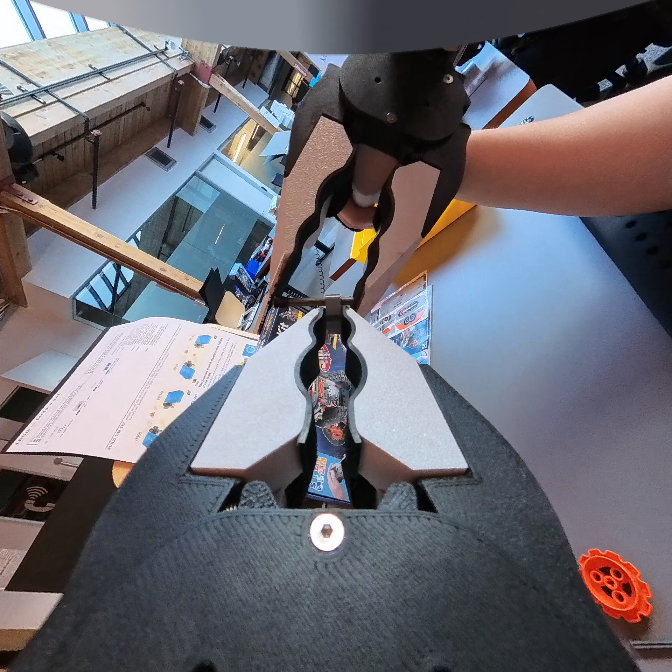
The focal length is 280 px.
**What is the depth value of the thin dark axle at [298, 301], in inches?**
6.0 inches

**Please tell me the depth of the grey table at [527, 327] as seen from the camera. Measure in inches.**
14.1 inches

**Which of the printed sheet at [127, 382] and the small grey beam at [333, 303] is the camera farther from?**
the printed sheet

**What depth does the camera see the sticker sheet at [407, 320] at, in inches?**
22.2 inches

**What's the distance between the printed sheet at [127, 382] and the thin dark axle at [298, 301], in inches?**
20.1 inches

